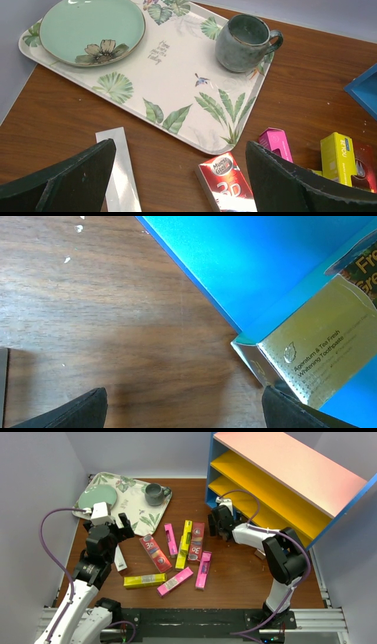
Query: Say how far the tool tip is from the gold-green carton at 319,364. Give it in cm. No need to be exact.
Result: 7 cm
